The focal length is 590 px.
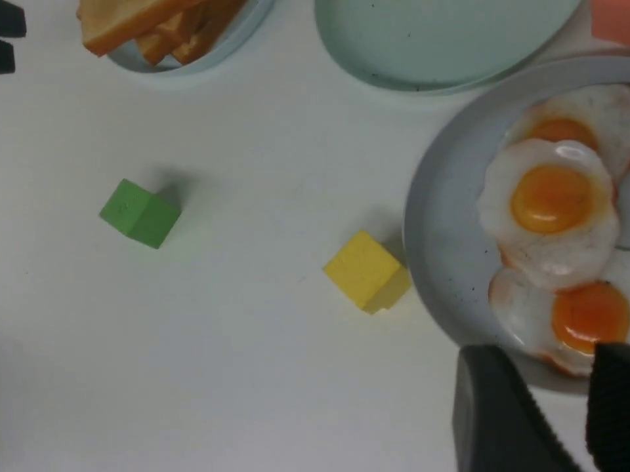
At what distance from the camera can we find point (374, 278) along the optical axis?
341 millimetres

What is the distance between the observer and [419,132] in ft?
1.306

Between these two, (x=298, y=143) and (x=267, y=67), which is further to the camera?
(x=267, y=67)

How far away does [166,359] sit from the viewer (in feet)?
1.402

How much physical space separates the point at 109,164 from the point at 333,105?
212 mm

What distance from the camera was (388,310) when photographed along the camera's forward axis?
36.8cm

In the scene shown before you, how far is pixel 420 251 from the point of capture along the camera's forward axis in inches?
14.19

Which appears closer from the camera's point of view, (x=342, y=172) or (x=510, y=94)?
(x=510, y=94)

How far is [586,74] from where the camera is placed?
350 millimetres

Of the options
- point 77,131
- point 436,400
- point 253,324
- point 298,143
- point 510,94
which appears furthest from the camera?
point 77,131

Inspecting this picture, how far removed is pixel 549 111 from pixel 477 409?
12.00 inches

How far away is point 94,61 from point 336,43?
266 mm

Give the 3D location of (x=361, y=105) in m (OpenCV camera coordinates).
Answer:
(0.033, -0.092, 0.424)

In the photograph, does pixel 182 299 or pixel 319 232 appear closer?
pixel 319 232

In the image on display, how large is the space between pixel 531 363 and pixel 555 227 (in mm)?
74

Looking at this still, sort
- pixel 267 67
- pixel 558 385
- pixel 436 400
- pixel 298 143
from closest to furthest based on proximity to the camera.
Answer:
pixel 558 385 → pixel 436 400 → pixel 298 143 → pixel 267 67

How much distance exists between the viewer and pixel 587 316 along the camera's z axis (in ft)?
1.019

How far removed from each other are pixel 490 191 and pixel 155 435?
0.277 metres

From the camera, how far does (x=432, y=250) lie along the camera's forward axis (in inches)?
14.30

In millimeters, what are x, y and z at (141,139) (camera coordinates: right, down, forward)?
(-148, -82, 510)

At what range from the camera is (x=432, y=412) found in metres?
0.338

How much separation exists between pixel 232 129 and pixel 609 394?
40.0cm

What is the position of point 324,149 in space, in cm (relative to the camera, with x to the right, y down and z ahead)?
(0.7, -6.2, 42.6)
